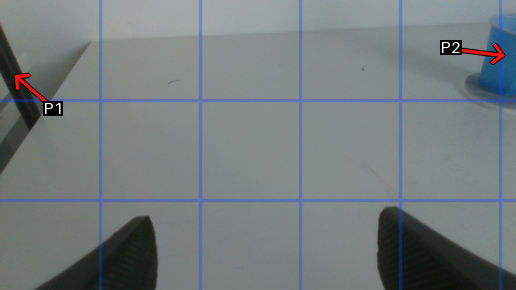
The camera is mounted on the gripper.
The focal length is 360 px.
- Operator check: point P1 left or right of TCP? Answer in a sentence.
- To reach point P1, the hand has to go left.
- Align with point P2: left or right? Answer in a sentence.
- To line up with point P2, the gripper must shift right.
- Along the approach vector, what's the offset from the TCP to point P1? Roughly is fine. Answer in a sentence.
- Along the tool axis, point P1 sits beyond the tool tip by 322 mm.
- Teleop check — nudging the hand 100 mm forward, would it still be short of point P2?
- Yes
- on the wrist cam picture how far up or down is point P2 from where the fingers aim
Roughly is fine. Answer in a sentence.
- The TCP, moving up or down in the tool frame to center on point P2, needs to go 20 mm up.
